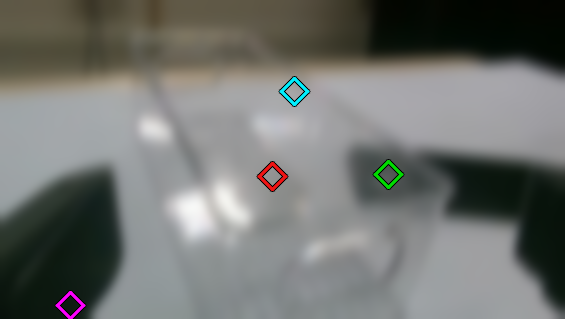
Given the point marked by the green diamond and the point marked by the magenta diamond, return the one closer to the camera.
the point marked by the magenta diamond
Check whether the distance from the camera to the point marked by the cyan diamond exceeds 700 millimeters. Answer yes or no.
no
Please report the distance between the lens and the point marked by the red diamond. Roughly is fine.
about 312 millimeters
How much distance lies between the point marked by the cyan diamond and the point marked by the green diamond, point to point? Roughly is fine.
about 106 millimeters
